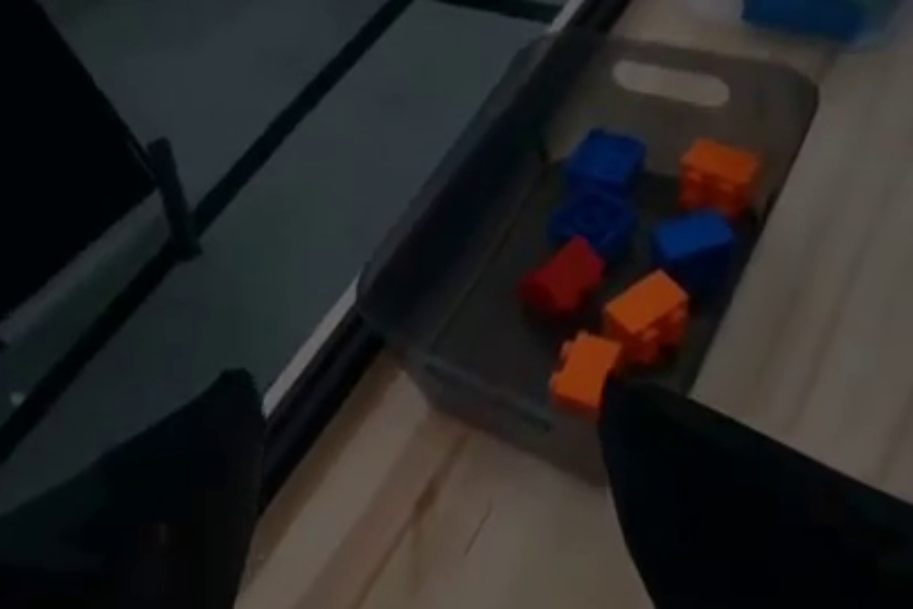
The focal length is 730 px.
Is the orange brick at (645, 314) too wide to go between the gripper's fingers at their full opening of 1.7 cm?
yes
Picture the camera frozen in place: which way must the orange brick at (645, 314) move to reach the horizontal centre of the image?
left
